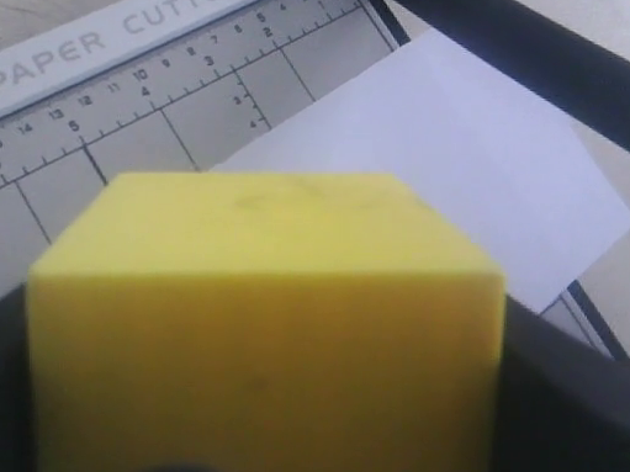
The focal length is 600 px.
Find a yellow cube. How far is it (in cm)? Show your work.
Position in the image: (264, 325)
Opposite edges: (28, 326), (502, 326)
Size in pixels = 502 − 28 = 474 px
Physical size ≈ 6.4 cm
Depth = focal length × physical size ÷ size in pixels = 600 × 6.4 ÷ 474 = 8.1 cm
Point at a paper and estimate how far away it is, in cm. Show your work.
Position in the image: (430, 116)
Opposite edges: (322, 98), (624, 232)
Size in pixels = √((624 − 322)² + (232 − 98)²) = 330 px
Physical size ≈ 12.8 cm
Depth = focal length × physical size ÷ size in pixels = 600 × 12.8 ÷ 330 = 23.3 cm
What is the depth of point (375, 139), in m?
0.22
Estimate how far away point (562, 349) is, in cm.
8.4
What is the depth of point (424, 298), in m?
0.08
